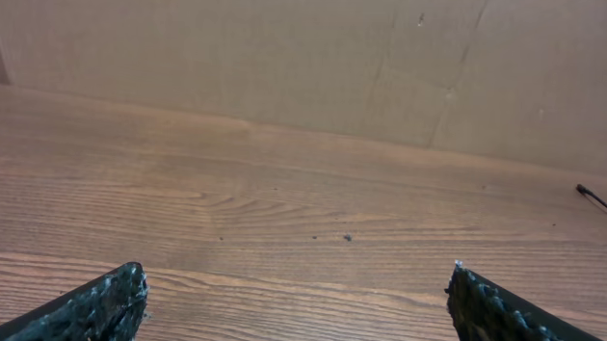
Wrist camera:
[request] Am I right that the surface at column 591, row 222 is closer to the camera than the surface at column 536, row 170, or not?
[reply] Yes.
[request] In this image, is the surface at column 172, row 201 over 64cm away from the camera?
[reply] No.
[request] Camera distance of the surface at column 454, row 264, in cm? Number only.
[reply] 36.0
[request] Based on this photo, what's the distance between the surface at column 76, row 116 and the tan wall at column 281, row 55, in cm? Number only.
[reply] 36.2
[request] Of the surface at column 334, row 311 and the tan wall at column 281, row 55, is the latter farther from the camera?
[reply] Yes.
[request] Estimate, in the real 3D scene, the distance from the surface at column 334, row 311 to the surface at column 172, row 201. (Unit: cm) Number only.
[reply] 22.5
